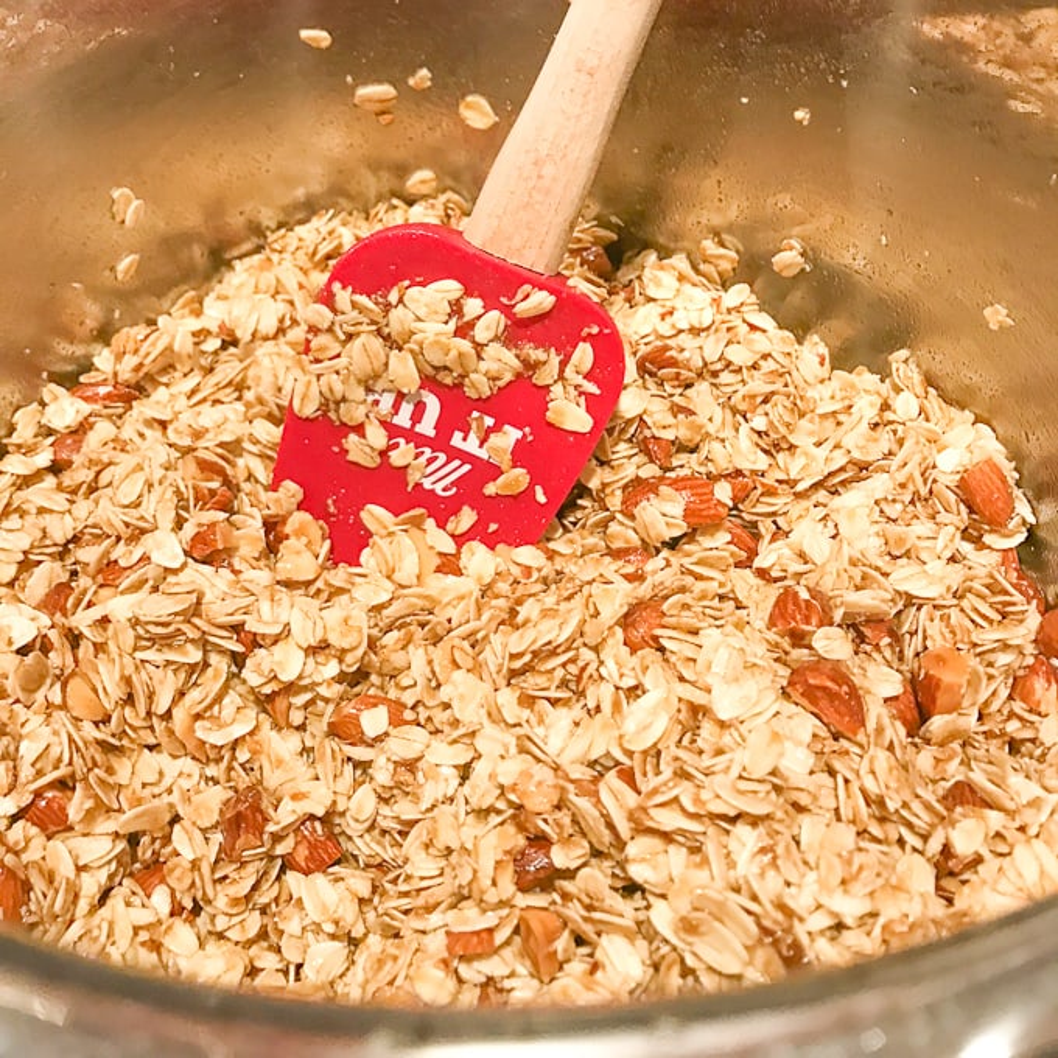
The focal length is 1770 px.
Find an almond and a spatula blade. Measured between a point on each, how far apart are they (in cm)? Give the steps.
Almond: pixel (686, 490), depth: about 34.9 cm
Spatula blade: pixel (453, 405), depth: about 34.5 cm
Offset in the image plane: about 4.9 cm
Depth offset = 34.9 - 34.5 = 0.4 cm
Straight-line distance = sqrt(offset in the image plane^2 + depth offset^2) = sqrt(4.9^2 + 0.4^2) = 4.9 cm
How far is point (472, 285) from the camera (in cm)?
33.6
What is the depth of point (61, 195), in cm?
35.7
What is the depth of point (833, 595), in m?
0.334
